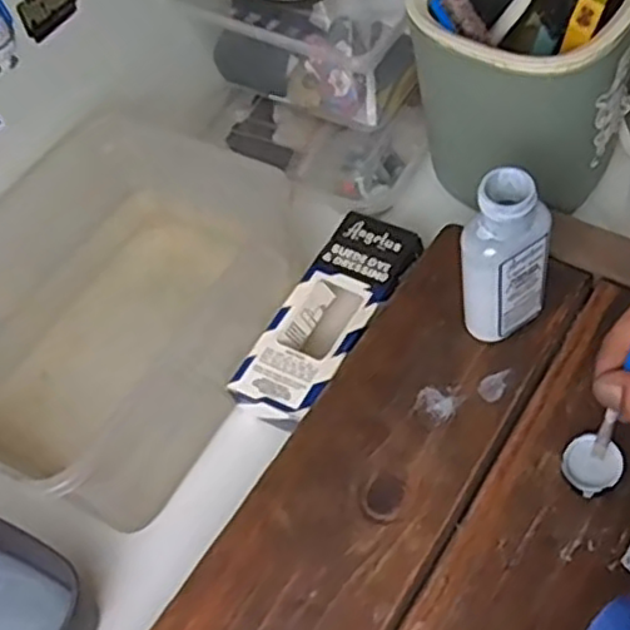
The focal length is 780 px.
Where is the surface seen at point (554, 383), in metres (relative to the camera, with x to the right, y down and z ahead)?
(0.130, 0.038, 0.404)

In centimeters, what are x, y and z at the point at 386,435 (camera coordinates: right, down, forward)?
(3.9, 6.4, 40.8)

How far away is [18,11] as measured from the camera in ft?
1.517

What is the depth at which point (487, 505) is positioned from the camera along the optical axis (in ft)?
1.240

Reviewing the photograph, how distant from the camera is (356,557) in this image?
14.86 inches

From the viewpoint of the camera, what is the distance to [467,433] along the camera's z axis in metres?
0.401

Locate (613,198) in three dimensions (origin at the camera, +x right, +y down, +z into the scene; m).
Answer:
(0.205, -0.080, 0.507)

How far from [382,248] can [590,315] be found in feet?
0.447

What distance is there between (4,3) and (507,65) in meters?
0.270

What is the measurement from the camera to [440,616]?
1.165 feet

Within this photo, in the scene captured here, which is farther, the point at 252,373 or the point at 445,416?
the point at 252,373

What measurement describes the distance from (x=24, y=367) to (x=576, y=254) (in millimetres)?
339

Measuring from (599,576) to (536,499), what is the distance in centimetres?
4.7

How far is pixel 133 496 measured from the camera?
1.428 ft

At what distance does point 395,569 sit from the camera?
14.60 inches

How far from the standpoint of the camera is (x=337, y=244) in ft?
1.630

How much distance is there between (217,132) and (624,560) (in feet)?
1.387

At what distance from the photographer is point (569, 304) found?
43.2cm

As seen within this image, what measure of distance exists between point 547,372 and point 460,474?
0.076 metres
